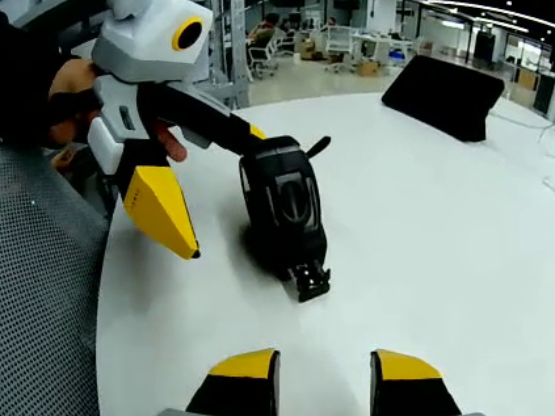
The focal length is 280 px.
depth from camera for point (253, 260)
In inches, please. Return JSON.
=> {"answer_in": 8.8}
Check: point (488, 394) nearer than 2 in to camera? Return JSON.
=> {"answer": false}
does point (312, 208) sit further than 3.4 in away from the lens
Return JSON.
=> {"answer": true}
From where this photo was taken, how far away is point (278, 127)? In inches, please. Return JSON.
=> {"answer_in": 17.3}
In terms of distance to the camera, which is greater: point (118, 213) or point (383, 76)? Return JSON.
=> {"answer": "point (383, 76)"}
Give me the direct distance from point (253, 260) to point (118, 213). In inches, please. Return JSON.
=> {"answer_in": 7.8}
Where along the depth axis is point (392, 218), counting from the camera? In inches, please. Return JSON.
=> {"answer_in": 9.6}
